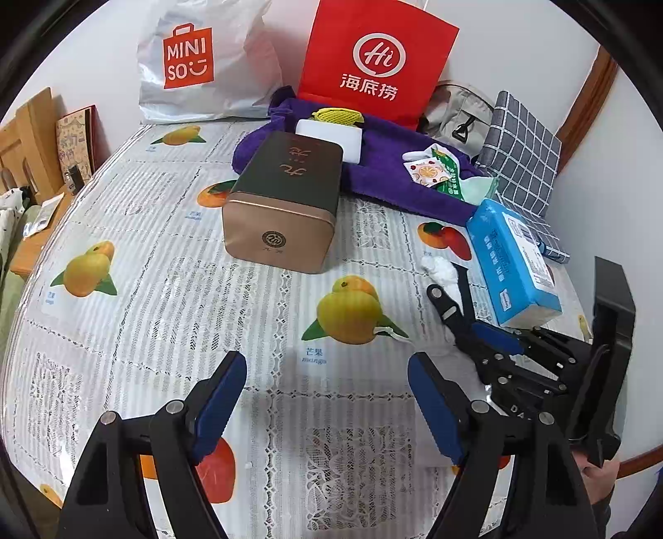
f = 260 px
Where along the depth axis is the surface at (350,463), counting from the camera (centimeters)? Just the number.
14
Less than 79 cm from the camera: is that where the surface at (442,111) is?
yes
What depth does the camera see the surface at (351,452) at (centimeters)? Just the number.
15
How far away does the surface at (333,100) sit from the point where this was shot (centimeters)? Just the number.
35
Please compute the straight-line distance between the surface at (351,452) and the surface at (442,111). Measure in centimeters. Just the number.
55
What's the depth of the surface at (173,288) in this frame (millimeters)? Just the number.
174
